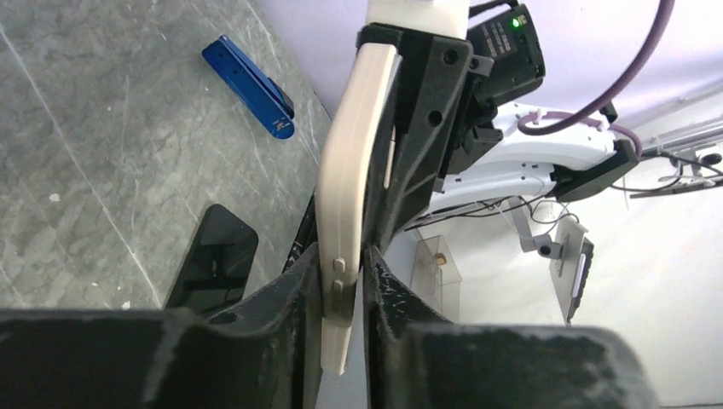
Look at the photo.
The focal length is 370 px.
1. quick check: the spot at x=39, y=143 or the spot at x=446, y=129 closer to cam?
spot at x=446, y=129
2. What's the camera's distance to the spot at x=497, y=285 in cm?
133.1
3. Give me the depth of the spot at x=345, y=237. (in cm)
11.6
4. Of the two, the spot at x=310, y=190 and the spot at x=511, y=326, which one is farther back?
spot at x=310, y=190
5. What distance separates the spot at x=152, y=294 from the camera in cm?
30.6
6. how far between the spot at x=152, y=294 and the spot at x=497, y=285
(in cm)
124.3
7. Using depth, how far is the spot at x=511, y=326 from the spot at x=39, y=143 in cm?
34.3
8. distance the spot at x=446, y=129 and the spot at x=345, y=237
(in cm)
11.3
